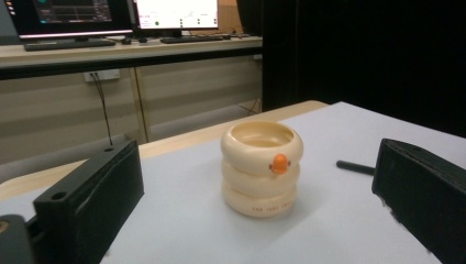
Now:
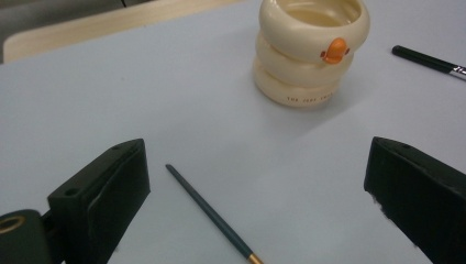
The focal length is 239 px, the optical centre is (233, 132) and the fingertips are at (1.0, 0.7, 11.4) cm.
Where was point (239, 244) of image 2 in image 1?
out of view
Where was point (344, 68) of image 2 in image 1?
[294, 178]
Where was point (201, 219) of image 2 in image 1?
out of view
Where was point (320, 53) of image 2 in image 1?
[268, 166]
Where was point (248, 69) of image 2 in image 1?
[219, 190]
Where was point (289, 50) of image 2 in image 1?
[246, 167]
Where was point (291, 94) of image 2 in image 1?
[256, 205]
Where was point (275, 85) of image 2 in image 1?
[242, 199]
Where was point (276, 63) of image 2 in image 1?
[240, 180]
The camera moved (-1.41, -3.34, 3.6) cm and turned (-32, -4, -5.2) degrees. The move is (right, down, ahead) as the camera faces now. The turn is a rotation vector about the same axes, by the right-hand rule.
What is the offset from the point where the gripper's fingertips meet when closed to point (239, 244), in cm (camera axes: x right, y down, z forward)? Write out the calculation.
In image 1: out of view, so can't triangulate
Depth by eye ≈ 19.5 cm
Right of the camera = (x - centre x) × depth / focal length = (239 - 233) × 19.5 / 239 = 0.5 cm
Down from the camera = (y - centre y) × depth / focal length = (244 - 132) × 19.5 / 239 = 9.1 cm
Offset = (right, down, depth) - fingertips = (0.5, 9.1, 19.5) - (1.0, 0.7, 11.4) = (-0.5, 8.4, 8.1) cm
Would closing now pinch that exact spot? no
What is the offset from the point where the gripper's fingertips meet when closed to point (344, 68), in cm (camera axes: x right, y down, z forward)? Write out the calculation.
In image 1: (294, 178)
Lens distortion: small, but the shift is too small to rely on once the turn is undone
Depth by eye ≈ 23.7 cm
Right of the camera = (x - centre x) × depth / focal length = (344 - 233) × 23.7 / 239 = 11.0 cm
Down from the camera = (y - centre y) × depth / focal length = (68 - 132) × 23.7 / 239 = -6.3 cm
Offset = (right, down, depth) - fingertips = (11.0, -6.3, 23.7) - (1.0, 0.7, 11.4) = (10.0, -7.0, 12.3) cm
Would closing now pinch that exact spot? no
